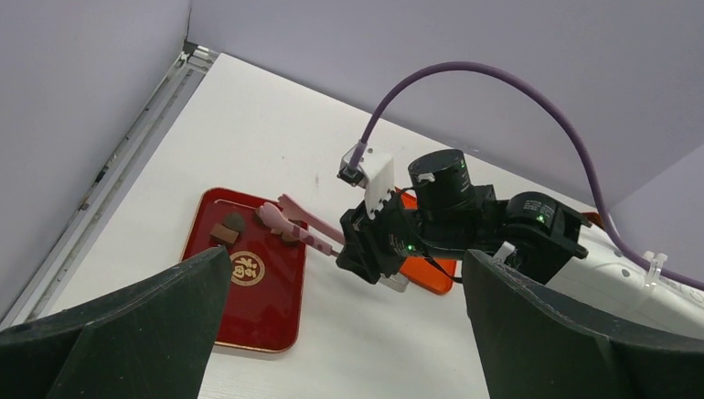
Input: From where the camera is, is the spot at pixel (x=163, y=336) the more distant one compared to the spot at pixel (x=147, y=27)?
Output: no
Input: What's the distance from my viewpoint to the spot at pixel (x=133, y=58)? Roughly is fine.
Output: about 619mm
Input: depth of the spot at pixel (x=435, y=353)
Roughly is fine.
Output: about 600mm
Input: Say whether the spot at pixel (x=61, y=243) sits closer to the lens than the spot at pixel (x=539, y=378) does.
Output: no
